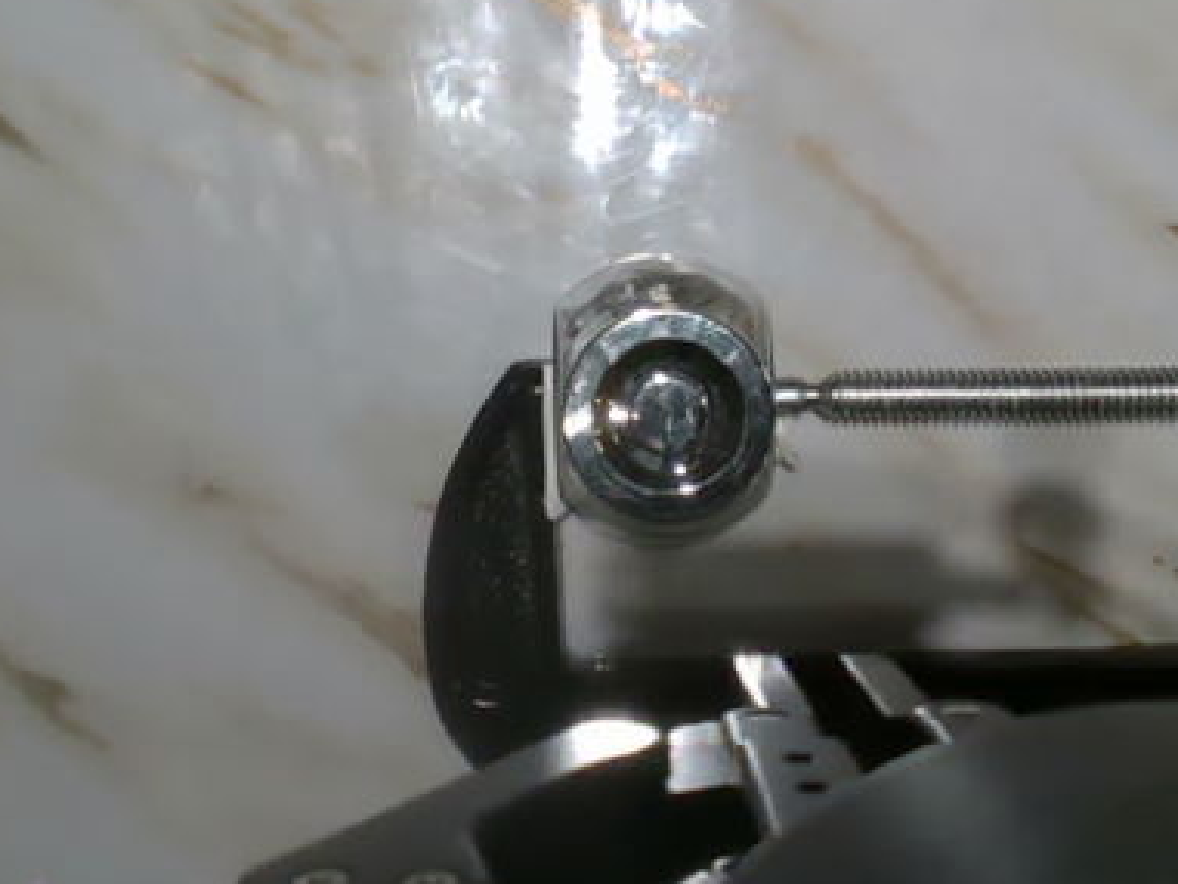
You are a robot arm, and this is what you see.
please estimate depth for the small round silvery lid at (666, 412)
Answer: About 35.5 cm
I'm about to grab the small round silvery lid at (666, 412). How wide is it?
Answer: About 5.4 cm
